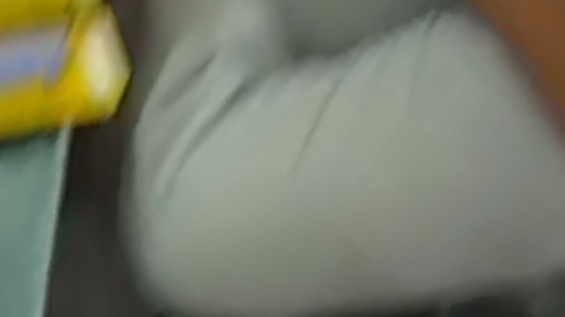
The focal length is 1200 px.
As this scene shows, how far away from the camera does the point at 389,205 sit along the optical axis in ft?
2.264

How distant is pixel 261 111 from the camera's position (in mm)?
676

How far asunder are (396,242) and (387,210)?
2.5cm

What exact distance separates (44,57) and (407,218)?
0.819ft

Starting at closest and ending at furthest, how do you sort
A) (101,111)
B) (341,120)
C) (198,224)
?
(101,111) < (341,120) < (198,224)

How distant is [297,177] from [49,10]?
204 millimetres

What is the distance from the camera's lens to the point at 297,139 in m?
0.677

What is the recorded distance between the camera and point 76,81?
533 mm

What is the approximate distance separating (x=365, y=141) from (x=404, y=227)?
0.064 metres

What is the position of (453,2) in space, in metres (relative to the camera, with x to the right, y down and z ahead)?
(0.103, -0.094, 0.727)

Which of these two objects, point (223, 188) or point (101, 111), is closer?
point (101, 111)

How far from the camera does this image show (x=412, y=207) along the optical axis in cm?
68.5

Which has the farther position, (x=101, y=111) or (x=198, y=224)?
(x=198, y=224)

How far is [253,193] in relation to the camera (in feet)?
2.333

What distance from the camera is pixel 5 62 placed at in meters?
0.529

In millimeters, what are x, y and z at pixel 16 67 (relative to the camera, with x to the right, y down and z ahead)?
(-119, -41, 529)

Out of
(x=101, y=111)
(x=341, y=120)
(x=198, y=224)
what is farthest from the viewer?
(x=198, y=224)

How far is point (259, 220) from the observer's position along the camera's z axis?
0.721m

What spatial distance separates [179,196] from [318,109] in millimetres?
117

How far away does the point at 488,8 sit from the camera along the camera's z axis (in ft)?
2.321

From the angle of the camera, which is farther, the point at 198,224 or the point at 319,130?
the point at 198,224

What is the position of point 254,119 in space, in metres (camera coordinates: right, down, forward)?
(-0.016, -0.022, 0.681)
